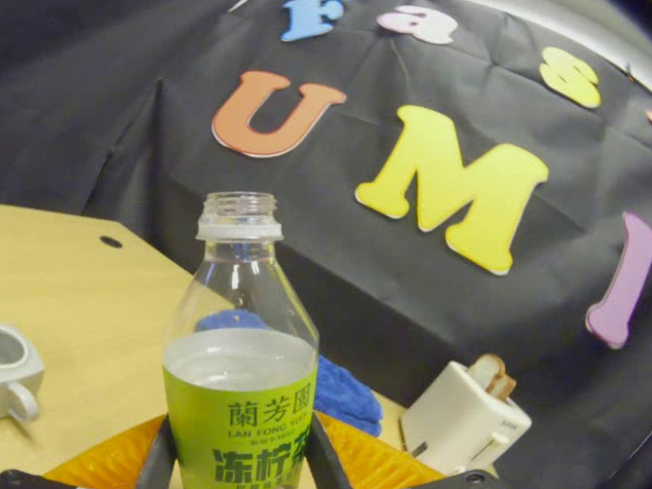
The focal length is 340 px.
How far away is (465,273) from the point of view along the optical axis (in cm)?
60.9

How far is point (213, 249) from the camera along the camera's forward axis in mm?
113

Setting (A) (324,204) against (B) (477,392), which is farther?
(A) (324,204)

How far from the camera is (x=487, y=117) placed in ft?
2.255

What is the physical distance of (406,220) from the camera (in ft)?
2.193

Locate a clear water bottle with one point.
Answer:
[240, 378]

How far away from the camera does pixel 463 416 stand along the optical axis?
0.365 meters

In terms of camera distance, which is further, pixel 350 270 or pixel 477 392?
pixel 350 270

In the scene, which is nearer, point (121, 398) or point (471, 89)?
point (121, 398)

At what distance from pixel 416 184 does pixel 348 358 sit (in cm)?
43.1

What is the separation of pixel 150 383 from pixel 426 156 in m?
0.705

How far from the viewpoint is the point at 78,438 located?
165 mm

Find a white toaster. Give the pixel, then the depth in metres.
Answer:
(464, 419), 0.359 metres

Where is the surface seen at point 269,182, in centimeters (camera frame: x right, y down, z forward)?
(-12.9, -16.9, 76.7)

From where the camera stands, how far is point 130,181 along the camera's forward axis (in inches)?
35.79

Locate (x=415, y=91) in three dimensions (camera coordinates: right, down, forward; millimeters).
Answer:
(254, -444, 752)

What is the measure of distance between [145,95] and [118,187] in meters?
0.418

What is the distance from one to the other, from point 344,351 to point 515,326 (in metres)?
0.358

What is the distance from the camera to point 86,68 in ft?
2.328
